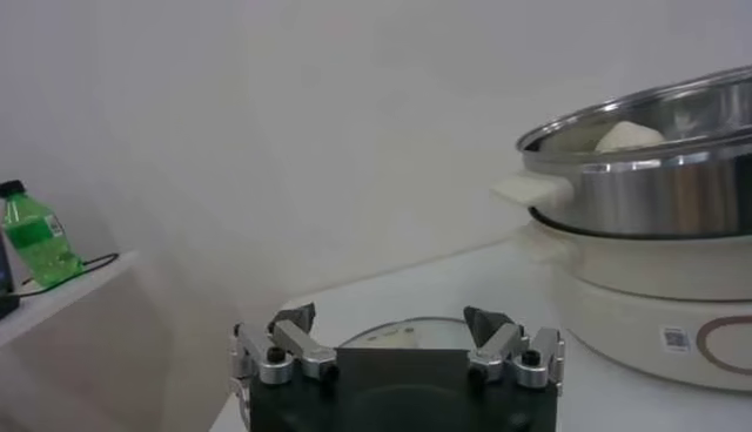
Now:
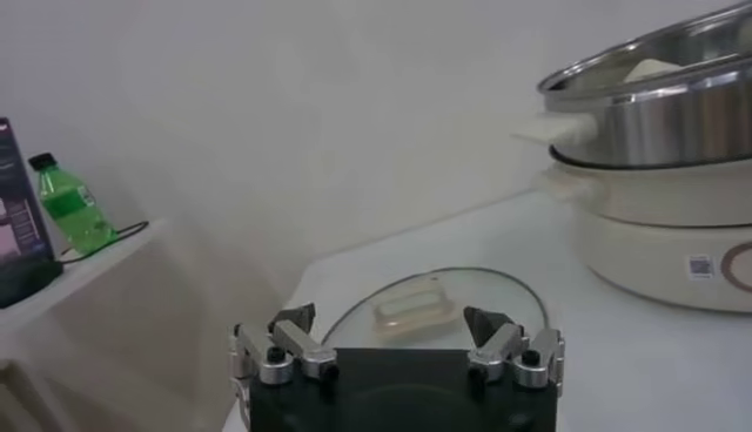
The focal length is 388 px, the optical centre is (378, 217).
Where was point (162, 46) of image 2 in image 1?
[148, 78]
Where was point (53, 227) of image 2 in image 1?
[15, 257]
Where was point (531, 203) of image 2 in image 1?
[512, 252]
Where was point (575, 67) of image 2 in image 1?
[554, 124]
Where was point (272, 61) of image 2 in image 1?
[257, 98]
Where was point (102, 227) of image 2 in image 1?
[69, 258]
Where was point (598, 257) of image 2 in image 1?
[576, 319]
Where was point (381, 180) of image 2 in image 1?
[362, 220]
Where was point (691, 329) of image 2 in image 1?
[669, 403]
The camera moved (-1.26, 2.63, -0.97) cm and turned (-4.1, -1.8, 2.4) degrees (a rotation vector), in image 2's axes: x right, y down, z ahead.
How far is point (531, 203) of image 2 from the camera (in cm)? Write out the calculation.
Match in image 1: (512, 252)
Lens distortion: small
Without the rotation = (512, 252) rotated by (4.1, 1.8, -2.4) degrees = (526, 218)
Shift in y = 218 − 203 = 15 px
Pixels from centre = 218 − 217 = 1 px
Depth = (focal length × move down − pixels from centre × move ahead) / shift = (388 × 2.63 − 1 × (-0.97)) / 15 = (1020.44 − (-0.97)) / 15 = 1021.41 / 15 = 68.1 cm
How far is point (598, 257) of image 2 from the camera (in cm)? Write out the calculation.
Match in image 1: (576, 319)
Lens distortion: small
Without the rotation = (576, 319) rotated by (4.1, 1.8, -2.4) degrees = (592, 283)
Shift in y = 283 − 257 = 26 px
Pixels from centre = 283 − 217 = 66 px
Depth = (focal length × move down − pixels from centre × move ahead) / shift = (388 × 2.63 − 66 × (-0.97)) / 26 = (1020.44 − (-64.02)) / 26 = 1084.46 / 26 = 41.7 cm
